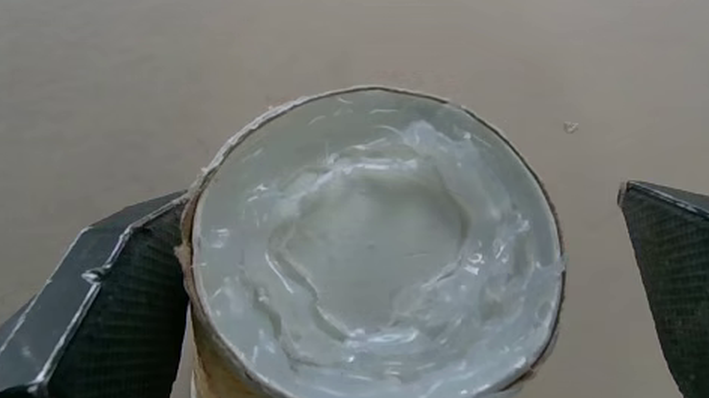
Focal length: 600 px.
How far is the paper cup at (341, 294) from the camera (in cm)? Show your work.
True size ≈ 5.1 cm
Endpoints: (188, 294), (564, 294)
Size in pixels = 564 - 188 = 376 px
Distance from the camera = focal length · true size / size in pixels = 600 · 5.1 / 376 = 8.1 cm
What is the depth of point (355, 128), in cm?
9.2
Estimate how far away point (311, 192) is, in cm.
8.5
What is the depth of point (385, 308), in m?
0.078
